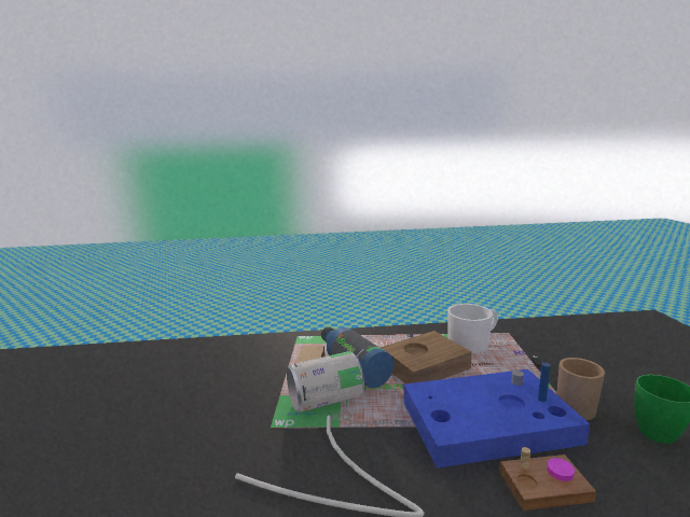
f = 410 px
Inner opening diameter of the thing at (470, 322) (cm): 7.8
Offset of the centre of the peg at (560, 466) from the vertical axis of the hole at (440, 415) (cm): 15.4
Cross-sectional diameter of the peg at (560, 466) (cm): 2.9
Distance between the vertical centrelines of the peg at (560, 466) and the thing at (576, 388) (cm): 16.9
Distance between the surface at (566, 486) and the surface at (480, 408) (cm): 13.9
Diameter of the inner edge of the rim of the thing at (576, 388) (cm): 5.1
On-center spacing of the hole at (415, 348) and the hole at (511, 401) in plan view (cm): 20.2
